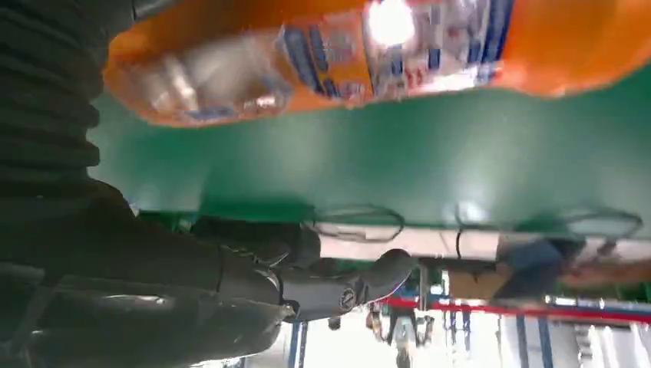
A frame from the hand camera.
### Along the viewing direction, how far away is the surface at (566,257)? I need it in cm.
64.7 cm.

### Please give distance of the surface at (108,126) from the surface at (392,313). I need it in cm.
431.0 cm.

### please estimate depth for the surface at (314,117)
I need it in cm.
31.5 cm.

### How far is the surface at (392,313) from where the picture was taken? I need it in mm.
4178 mm.

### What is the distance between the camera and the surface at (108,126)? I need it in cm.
35.0 cm.

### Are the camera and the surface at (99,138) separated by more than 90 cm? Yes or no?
No.

